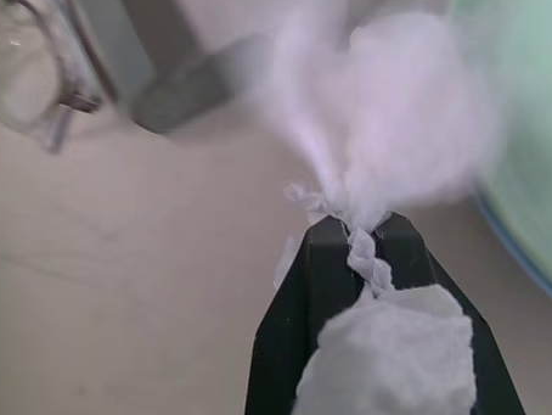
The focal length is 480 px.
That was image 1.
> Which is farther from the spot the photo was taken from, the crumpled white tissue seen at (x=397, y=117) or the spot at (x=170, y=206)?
The spot at (x=170, y=206).
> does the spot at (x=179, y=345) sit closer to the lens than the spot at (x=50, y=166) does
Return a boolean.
True
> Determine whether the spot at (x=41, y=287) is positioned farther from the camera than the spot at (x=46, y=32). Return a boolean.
False
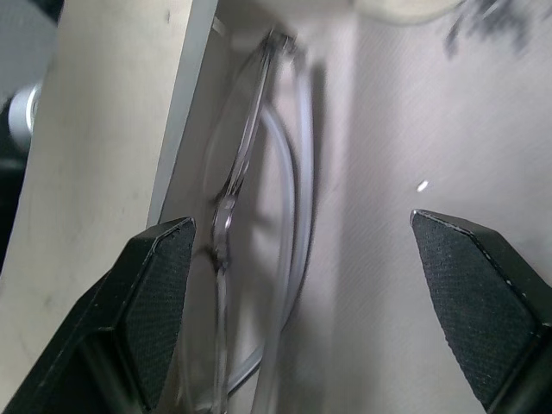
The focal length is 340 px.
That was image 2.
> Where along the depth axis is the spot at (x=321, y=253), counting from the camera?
About 0.113 m.
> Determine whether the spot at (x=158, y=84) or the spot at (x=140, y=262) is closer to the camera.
The spot at (x=140, y=262).
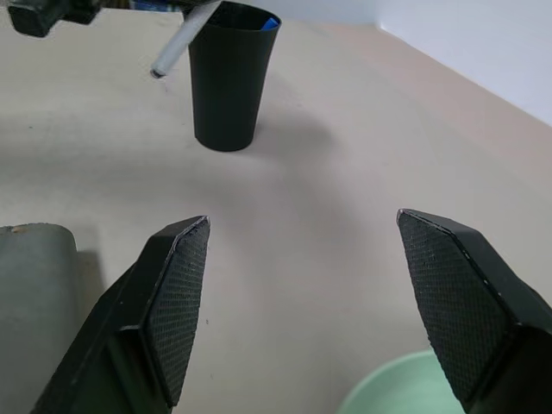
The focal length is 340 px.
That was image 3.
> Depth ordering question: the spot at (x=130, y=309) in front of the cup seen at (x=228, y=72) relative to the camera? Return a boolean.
True
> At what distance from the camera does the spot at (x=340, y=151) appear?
About 0.330 m.
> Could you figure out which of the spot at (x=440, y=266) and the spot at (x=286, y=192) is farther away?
The spot at (x=286, y=192).
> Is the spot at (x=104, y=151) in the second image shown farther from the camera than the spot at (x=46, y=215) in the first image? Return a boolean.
False
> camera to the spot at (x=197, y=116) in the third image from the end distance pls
About 0.178 m.
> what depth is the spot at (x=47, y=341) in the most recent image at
About 0.139 m.
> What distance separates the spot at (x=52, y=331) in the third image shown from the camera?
About 0.142 m.
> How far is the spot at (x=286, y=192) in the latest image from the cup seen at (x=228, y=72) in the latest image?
About 0.101 m.
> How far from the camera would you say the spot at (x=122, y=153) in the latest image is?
About 0.280 m.
